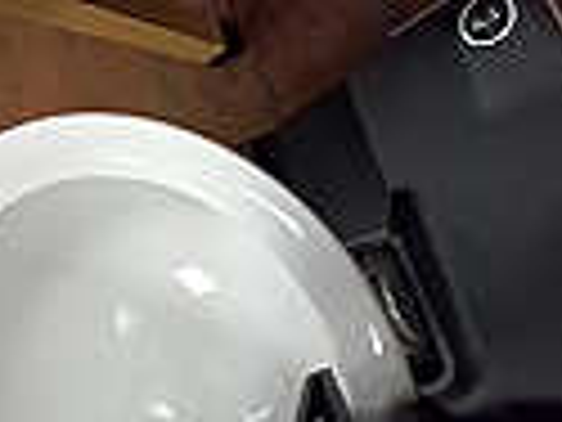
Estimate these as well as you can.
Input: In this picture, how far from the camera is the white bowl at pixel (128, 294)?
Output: That's 179 millimetres.
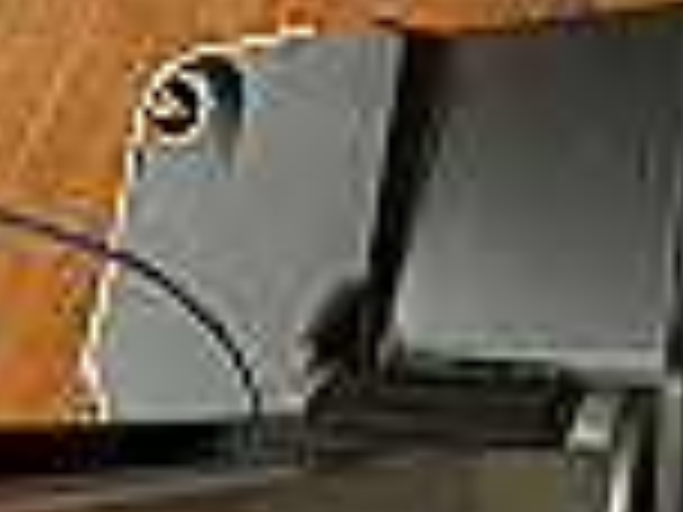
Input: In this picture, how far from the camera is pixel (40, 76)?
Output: That's 1150 millimetres.
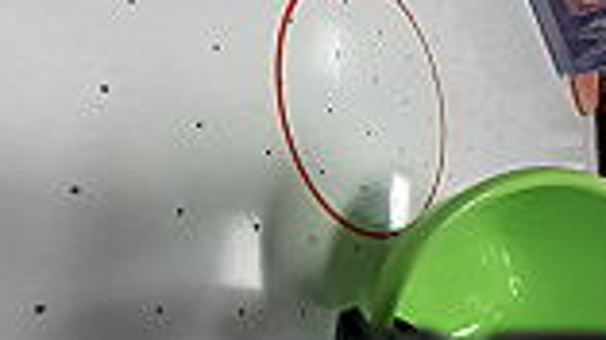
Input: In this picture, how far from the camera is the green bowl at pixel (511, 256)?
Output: That's 174 millimetres.
